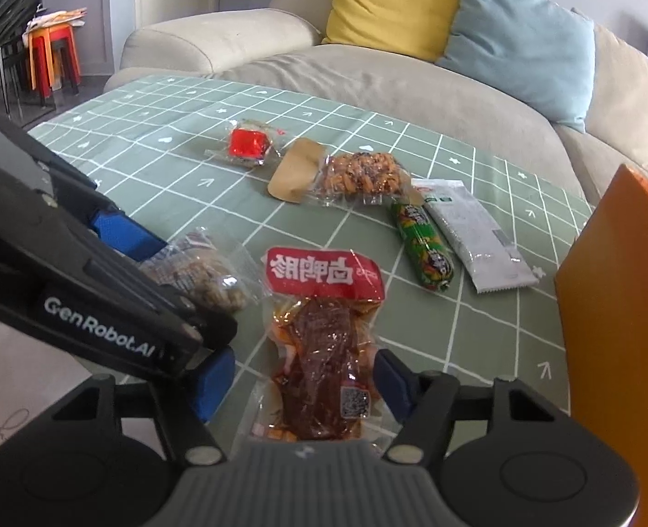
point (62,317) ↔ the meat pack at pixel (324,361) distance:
4.1 inches.
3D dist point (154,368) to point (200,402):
0.7 inches.
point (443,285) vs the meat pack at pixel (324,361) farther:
Point (443,285).
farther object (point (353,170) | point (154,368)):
Point (353,170).
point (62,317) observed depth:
2.4 inches.
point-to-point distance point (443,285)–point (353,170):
4.5 inches.
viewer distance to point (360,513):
1.6 inches.
